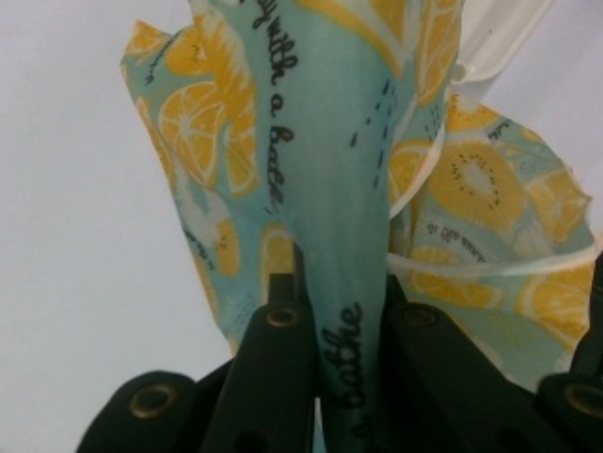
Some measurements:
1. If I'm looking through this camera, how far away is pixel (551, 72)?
Roughly 0.320 metres from the viewpoint.
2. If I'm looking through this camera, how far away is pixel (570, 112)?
Roughly 0.324 metres from the viewpoint.
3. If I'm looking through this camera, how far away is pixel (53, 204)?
Roughly 0.318 metres from the viewpoint.
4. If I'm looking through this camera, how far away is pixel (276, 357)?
Roughly 0.064 metres from the viewpoint.
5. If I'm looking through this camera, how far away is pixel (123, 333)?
Roughly 0.327 metres from the viewpoint.
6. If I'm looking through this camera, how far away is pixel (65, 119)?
Roughly 0.313 metres from the viewpoint.
